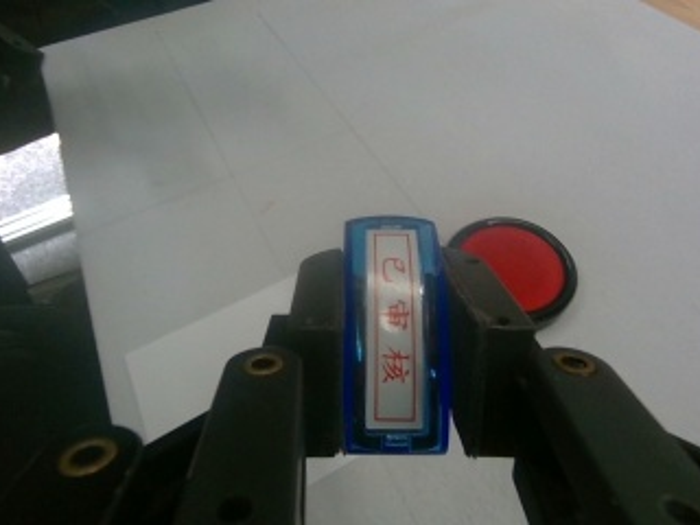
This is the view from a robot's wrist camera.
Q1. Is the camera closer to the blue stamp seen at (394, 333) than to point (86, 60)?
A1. Yes.

